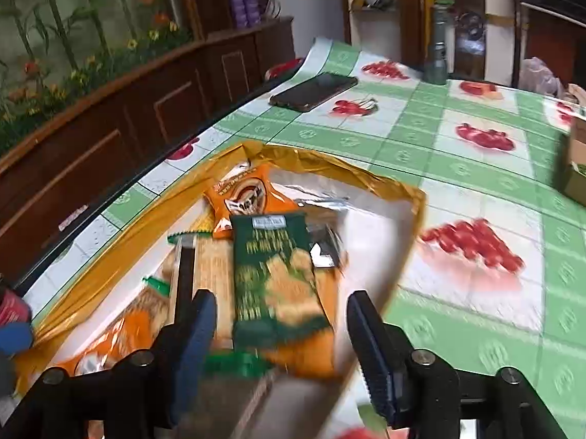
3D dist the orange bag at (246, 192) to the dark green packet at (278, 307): 4.4 in.
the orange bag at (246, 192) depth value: 9.8 in.
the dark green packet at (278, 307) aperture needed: 1.8 in.
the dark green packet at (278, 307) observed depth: 6.5 in.
